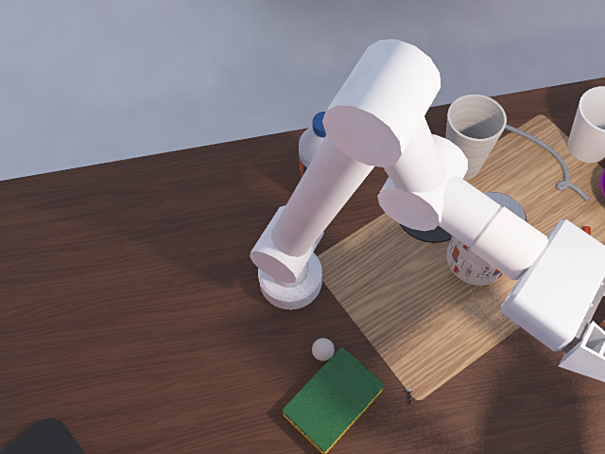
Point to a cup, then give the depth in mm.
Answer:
(476, 125), 922 mm

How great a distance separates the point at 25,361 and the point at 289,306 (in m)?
0.338

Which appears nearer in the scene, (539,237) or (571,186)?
(539,237)

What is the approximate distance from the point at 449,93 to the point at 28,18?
4.665ft

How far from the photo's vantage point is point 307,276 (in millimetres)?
845

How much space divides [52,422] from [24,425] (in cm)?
3.9

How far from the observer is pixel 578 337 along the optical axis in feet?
1.779

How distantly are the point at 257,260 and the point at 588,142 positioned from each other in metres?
0.488

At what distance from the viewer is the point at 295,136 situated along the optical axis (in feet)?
3.256

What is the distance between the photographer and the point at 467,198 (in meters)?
0.600

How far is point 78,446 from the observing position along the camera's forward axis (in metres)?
0.778

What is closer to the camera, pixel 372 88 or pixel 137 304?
pixel 372 88

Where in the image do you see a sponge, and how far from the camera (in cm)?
(333, 400), 78.1 cm

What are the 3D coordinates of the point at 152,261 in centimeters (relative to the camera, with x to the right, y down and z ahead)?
(-20.2, 4.7, 90.0)

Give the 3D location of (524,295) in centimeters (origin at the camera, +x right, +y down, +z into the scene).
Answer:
(18.3, 5.6, 55.0)

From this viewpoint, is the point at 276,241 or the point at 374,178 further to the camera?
the point at 374,178

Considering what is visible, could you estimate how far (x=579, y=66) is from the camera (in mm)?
2090

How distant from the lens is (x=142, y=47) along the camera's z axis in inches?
85.72

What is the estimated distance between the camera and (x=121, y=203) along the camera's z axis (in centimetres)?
94.5
